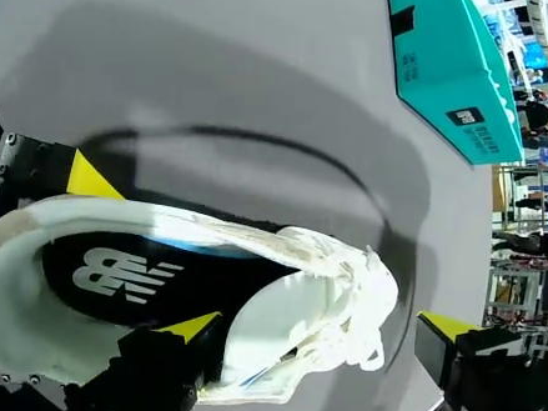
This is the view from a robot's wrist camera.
From the camera's viewpoint, the closer of the dark insole at [121, 274] and point [467, 367] is point [467, 367].
Ranking point [353, 371] and point [402, 38] by depth, the farther comes out as point [402, 38].
From point [120, 292] to the dark insole at [121, 274] it is 1.1 cm.
The camera's distance to point [514, 307] is greater than its distance to point [445, 113] by 97.6 cm.
Relative to the camera, point [120, 292] sits at a depth of 11.7 cm.
Looking through the camera, point [366, 26] is about 30.6 cm away.
